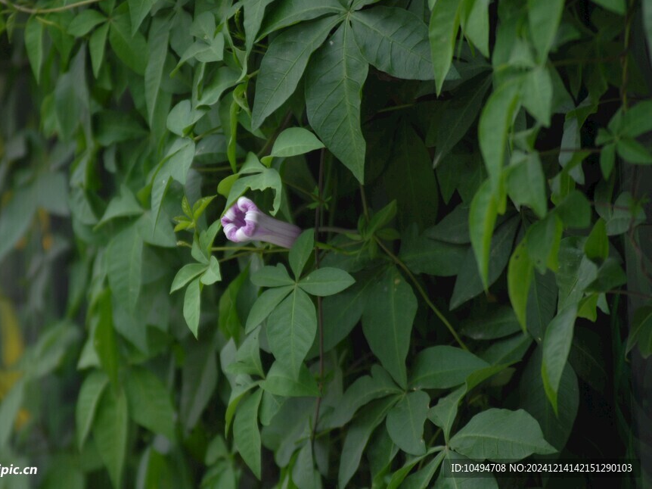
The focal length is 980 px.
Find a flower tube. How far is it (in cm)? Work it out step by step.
Position in the image: (257, 225)
Opposite edges: (223, 216), (296, 237)
Apparent size = sqrt((296 - 223)^2 + (237 - 216)^2) = 76 px
Physical size: about 4.0 cm
Distance = focal length * physical size / apparent size = 980 * 4.0 / 76 = 51.6 cm
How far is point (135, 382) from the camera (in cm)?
65.3
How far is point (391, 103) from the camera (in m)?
0.556
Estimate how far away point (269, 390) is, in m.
0.515
